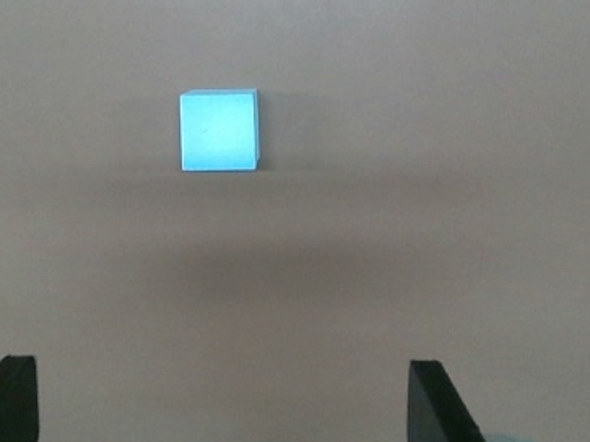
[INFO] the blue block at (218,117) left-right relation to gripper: left
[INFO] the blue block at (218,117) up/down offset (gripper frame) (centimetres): up: 5
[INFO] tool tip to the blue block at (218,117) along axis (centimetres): 33
